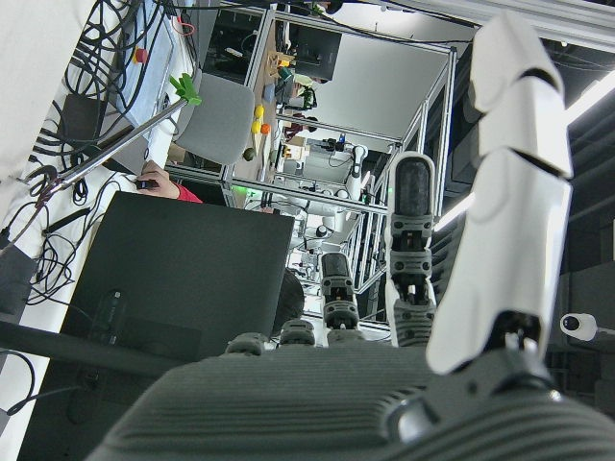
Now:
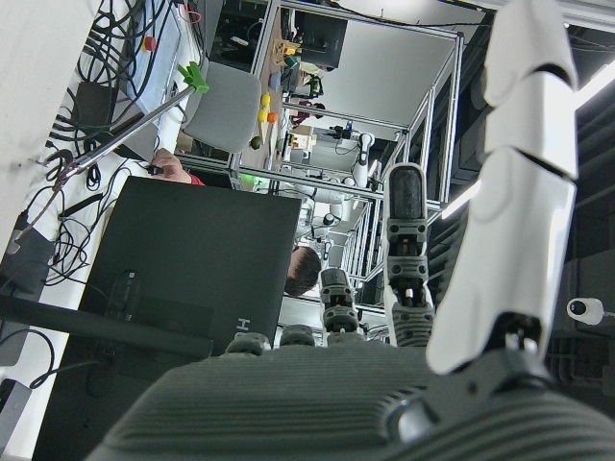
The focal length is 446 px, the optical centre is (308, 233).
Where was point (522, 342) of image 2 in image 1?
on the gripper
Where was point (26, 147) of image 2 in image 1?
[8, 162]
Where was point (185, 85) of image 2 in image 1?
[178, 98]
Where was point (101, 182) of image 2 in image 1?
[88, 197]
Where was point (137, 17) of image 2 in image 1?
[128, 29]
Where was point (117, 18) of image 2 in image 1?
[107, 30]
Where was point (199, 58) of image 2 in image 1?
[192, 69]
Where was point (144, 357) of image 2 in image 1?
[129, 382]
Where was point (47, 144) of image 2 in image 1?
[30, 159]
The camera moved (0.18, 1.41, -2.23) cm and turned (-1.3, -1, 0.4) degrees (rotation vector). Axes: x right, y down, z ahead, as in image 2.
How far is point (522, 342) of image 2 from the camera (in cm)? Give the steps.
In image 1: it moves with the camera, so can't triangulate
Depth by eye ≈ 8.3 cm
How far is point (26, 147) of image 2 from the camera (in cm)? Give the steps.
In image 1: (8, 162)
Lens distortion: small
Without the rotation = (8, 162) rotated by (1.3, 1, -0.4) degrees = (18, 155)
Disparity in x = 18 − 26 = -8 px, too small to triangulate
Depth by eye ≈ 54.3 cm
